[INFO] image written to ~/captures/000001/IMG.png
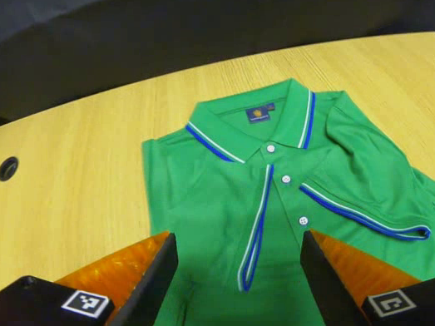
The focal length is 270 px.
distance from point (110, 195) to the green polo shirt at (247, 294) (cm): 20
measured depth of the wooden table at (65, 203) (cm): 31
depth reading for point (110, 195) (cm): 31
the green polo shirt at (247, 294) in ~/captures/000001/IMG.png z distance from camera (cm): 21
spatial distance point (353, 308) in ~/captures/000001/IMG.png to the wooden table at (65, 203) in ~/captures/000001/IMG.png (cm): 35
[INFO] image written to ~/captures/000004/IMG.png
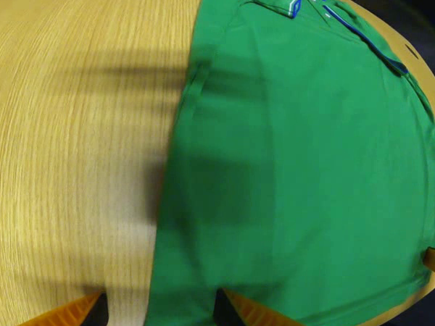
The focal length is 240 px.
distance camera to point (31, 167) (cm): 10
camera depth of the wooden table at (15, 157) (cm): 10
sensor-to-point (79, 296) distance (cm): 10
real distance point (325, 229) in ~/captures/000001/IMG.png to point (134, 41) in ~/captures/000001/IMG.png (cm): 40
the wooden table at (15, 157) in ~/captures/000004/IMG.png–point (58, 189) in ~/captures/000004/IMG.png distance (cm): 4
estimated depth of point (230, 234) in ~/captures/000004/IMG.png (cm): 12
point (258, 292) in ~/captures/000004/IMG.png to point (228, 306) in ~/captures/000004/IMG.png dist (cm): 3
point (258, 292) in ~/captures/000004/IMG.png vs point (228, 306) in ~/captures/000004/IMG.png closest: point (228, 306) in ~/captures/000004/IMG.png
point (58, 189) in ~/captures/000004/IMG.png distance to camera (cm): 10
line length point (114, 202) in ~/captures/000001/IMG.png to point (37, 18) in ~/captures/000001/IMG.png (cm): 34
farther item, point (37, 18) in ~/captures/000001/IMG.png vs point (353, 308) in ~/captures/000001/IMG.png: point (37, 18) in ~/captures/000001/IMG.png
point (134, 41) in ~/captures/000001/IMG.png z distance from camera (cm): 37
